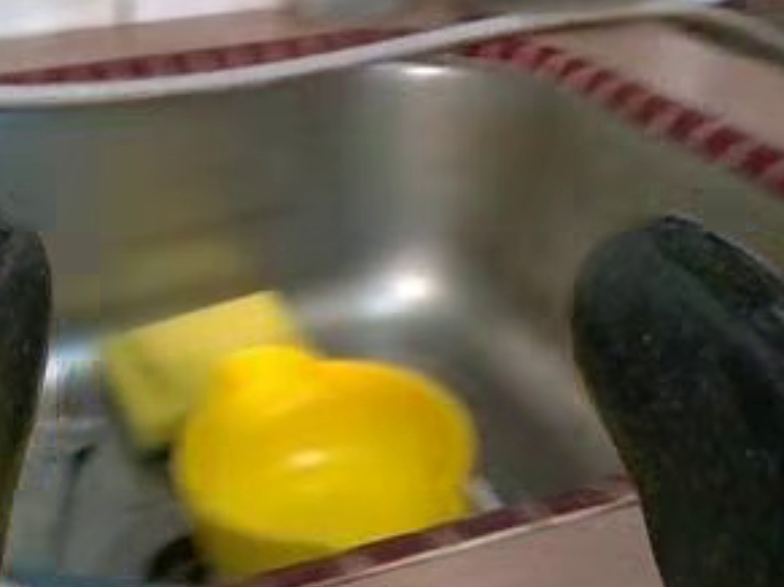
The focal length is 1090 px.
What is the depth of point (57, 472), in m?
0.490
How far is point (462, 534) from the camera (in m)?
0.212
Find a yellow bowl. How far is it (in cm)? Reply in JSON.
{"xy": [311, 456], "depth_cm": 43.4}
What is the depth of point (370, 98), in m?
0.535
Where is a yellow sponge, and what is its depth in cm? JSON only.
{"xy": [160, 364], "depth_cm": 51.5}
